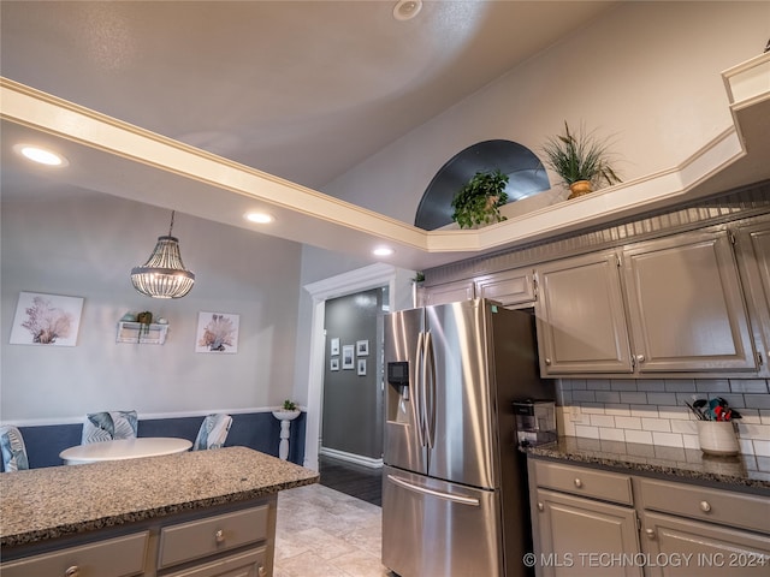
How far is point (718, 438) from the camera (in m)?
1.850
